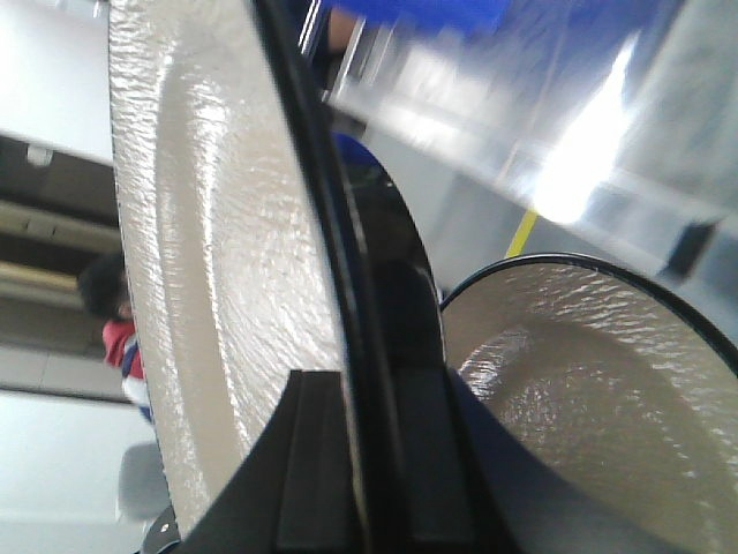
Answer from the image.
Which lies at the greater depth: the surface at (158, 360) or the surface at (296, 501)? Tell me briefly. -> The surface at (158, 360) sits farther back.
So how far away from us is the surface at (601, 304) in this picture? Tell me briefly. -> Roughly 24.9 centimeters from the viewpoint.
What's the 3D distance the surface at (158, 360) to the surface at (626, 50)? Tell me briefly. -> Approximately 38.4 centimeters.
